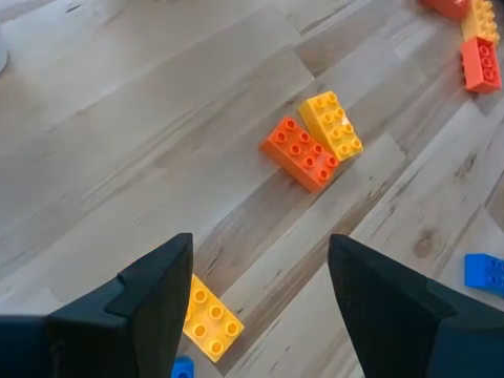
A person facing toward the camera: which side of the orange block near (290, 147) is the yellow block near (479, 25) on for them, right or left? left
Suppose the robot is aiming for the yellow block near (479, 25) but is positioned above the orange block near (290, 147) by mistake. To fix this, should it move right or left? right
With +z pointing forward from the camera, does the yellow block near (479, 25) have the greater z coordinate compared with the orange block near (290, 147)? yes
